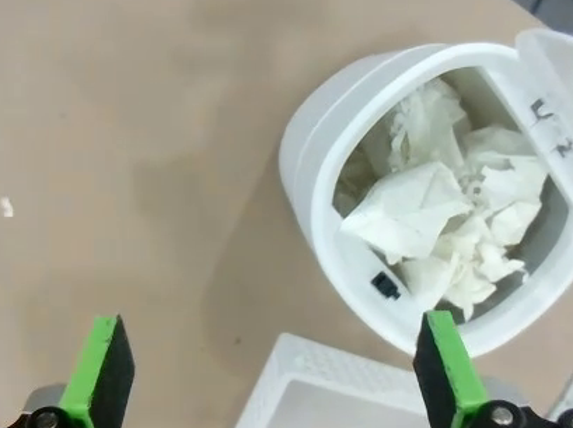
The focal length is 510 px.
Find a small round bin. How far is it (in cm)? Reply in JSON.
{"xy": [332, 238], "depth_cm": 20.2}
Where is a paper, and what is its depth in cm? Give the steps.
Location: (451, 210)
Edge pixels: (376, 248), (447, 171)
Apparent span = sqrt((447 - 376)**2 + (248 - 171)**2) = 105 px
True span ~ 4.7 cm
Depth = focal length * true span / apparent span = 510 * 4.7 / 105 = 22.8 cm
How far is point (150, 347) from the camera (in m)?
0.341
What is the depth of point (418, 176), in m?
0.223
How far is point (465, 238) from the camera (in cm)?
23.9
